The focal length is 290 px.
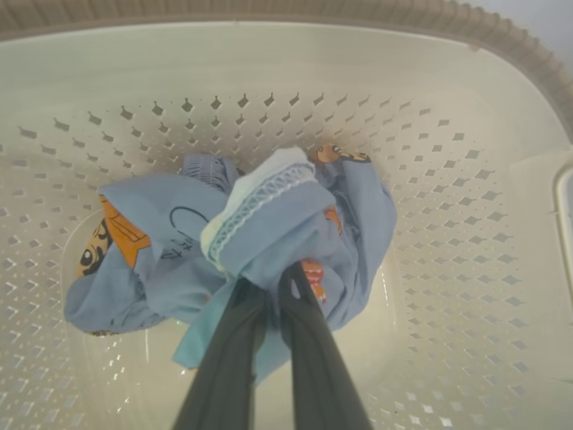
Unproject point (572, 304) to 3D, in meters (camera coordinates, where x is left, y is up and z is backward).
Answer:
(-0.122, -0.039, -0.124)

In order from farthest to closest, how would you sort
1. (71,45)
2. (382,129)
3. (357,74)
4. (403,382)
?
(403,382), (382,129), (357,74), (71,45)

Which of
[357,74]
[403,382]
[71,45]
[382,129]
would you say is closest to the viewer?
[71,45]

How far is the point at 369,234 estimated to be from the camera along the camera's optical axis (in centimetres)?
14.6

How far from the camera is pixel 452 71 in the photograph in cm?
11.0

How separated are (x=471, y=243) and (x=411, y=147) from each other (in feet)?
0.203

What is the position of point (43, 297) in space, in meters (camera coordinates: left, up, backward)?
(0.137, -0.046, -0.159)

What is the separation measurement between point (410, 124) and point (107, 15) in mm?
127

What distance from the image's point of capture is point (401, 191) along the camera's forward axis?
186 mm

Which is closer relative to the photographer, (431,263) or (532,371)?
(532,371)

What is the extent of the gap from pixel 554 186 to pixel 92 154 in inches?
7.56

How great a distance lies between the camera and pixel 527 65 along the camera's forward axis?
0.340 ft

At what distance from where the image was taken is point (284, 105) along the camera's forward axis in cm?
12.1

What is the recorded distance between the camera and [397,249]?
0.211 meters

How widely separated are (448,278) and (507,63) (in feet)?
0.394

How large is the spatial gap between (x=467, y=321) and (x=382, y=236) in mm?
77

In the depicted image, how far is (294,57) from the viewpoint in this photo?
99mm

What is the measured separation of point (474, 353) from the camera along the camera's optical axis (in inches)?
6.53

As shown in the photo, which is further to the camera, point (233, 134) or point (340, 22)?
point (233, 134)

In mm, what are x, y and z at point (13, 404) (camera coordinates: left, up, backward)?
(132, -92, -133)

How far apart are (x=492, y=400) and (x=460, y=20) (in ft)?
0.589

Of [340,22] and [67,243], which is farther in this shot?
[67,243]

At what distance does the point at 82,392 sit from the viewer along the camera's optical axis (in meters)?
0.167
